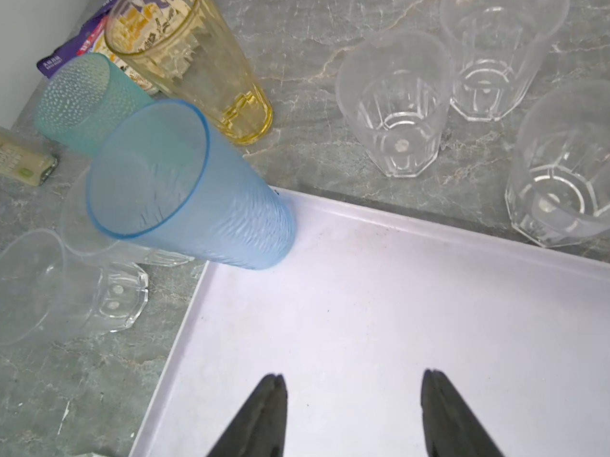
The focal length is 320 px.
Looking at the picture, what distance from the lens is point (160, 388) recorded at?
0.308 metres

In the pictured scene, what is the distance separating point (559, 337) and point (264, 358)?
0.228 m

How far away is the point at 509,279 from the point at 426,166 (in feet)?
0.369

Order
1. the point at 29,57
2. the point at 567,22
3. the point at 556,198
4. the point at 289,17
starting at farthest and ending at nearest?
the point at 29,57 → the point at 289,17 → the point at 567,22 → the point at 556,198

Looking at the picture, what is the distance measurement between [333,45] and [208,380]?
343 mm

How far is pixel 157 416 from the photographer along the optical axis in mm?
310

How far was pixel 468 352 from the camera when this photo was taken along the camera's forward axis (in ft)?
0.749

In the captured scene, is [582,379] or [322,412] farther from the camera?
[322,412]

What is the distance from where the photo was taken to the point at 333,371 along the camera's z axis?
263mm

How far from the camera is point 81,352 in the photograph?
36.9 centimetres

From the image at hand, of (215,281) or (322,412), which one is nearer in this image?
(322,412)

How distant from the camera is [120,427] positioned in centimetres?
32.7

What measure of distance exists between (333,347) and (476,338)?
4.38 inches

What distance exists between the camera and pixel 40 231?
11.88 inches

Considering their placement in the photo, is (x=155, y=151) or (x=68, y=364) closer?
(x=155, y=151)

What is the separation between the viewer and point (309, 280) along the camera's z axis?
291mm

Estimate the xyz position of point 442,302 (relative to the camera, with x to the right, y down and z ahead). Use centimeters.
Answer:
(10.9, 5.4, 24.4)

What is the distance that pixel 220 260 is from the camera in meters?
0.252

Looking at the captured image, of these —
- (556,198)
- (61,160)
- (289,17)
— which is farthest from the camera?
(61,160)

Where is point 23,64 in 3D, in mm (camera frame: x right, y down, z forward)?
(-454, -255, 587)

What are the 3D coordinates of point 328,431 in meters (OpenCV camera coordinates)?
(0.021, 0.142, 0.254)

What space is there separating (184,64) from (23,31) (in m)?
0.522

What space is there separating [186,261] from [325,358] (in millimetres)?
171
